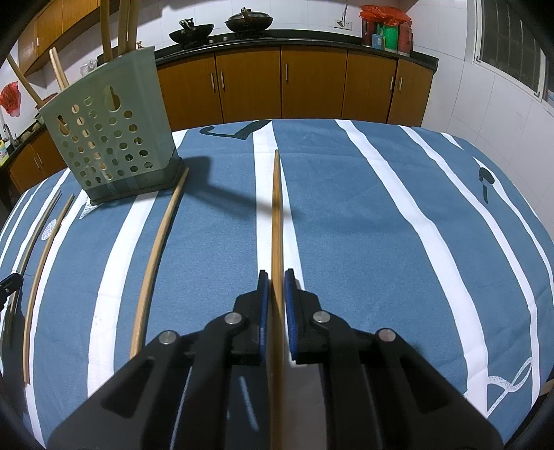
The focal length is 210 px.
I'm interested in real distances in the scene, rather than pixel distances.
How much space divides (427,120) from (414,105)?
0.176 m

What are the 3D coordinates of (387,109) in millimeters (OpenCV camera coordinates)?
(811, -848, 1219)

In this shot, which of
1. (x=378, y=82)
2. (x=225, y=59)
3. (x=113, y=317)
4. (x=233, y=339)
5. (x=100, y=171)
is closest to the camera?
(x=233, y=339)

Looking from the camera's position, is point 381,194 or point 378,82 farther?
point 378,82

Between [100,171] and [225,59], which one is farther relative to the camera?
[225,59]

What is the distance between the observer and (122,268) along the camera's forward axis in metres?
0.136

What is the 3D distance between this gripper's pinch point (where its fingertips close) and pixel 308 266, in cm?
2.5

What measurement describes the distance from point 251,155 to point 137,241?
5.99 inches

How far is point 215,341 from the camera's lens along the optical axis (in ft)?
0.209

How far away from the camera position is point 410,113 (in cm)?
122.4

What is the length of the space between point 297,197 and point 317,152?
3.33 inches

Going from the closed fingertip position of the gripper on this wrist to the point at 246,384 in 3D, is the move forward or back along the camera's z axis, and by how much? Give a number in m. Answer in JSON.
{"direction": "back", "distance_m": 0.038}

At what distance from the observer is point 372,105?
1.205 meters

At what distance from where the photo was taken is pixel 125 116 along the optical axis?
5.14 inches

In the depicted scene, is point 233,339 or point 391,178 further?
point 391,178

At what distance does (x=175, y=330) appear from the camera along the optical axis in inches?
4.30

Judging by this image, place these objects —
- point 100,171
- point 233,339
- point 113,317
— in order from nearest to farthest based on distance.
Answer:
point 233,339, point 113,317, point 100,171

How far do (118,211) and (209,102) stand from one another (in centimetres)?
122.6

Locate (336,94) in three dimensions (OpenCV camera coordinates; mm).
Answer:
(397, -855, 1150)

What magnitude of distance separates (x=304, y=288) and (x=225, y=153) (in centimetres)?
18.1

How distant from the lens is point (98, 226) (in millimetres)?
167

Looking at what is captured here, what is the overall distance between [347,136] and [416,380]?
289 mm

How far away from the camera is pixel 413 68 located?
0.942 m

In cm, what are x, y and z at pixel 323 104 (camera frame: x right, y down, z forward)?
(31.7, -79.8, 120.5)

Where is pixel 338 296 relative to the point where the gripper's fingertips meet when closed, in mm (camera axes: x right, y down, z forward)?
(38, 7, -5)

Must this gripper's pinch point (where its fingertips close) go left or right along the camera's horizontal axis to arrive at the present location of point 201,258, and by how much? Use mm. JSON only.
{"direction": "left", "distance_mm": 54}

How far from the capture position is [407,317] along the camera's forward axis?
4.29 inches
